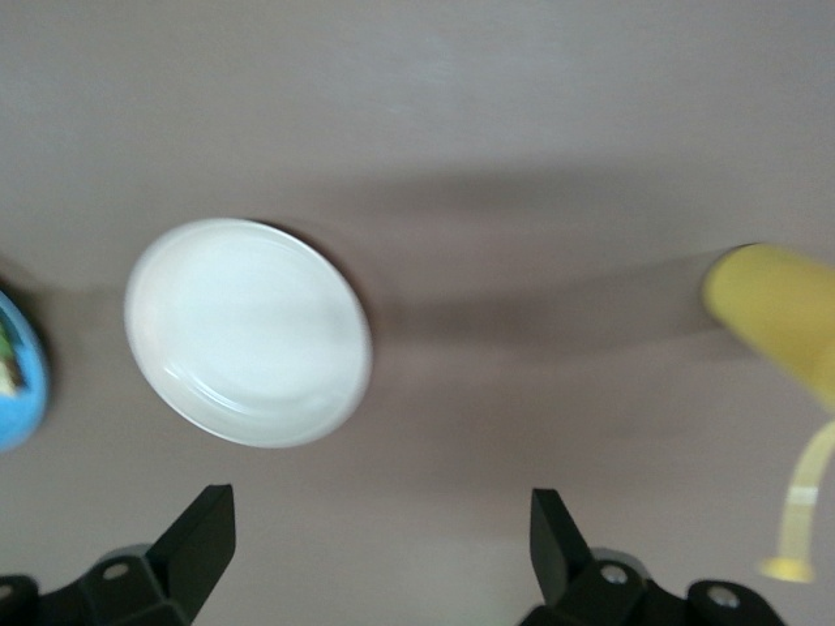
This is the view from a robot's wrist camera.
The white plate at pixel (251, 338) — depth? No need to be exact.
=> Approx. 43 centimeters.
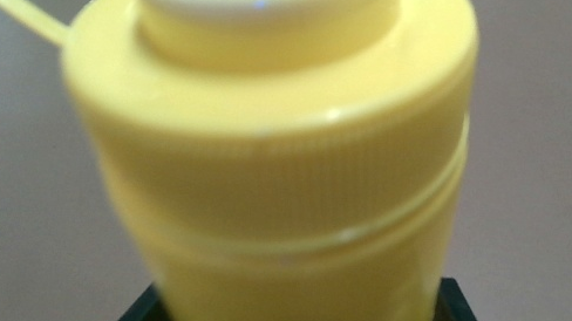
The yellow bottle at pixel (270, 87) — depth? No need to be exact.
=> Approx. 10 centimeters.
